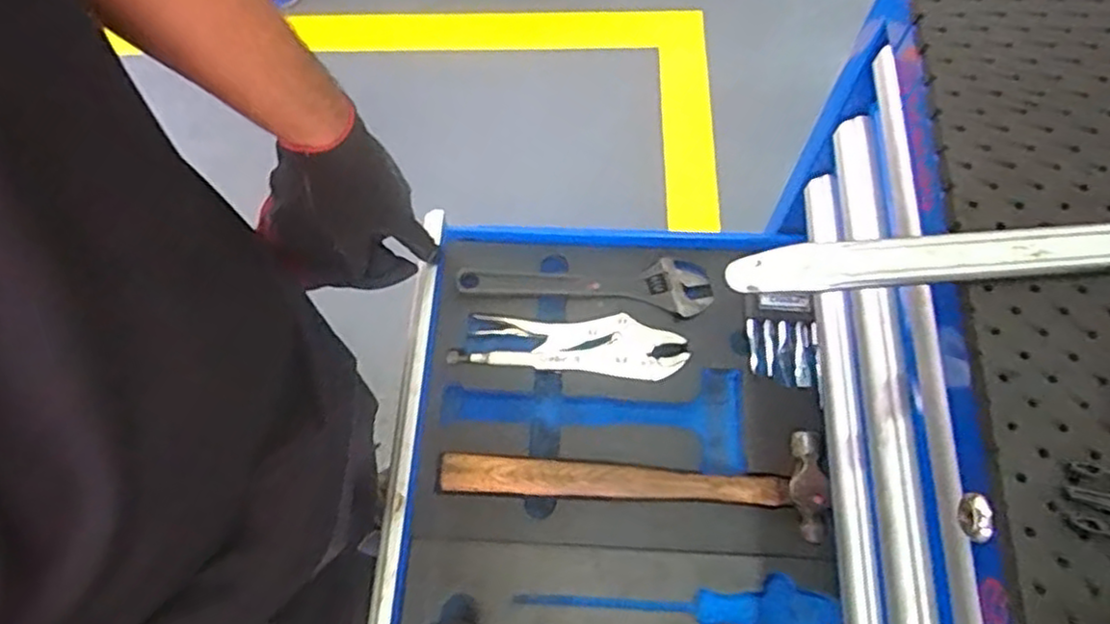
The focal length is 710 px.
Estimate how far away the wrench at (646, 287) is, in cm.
68.8
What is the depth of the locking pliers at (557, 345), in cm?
66.6
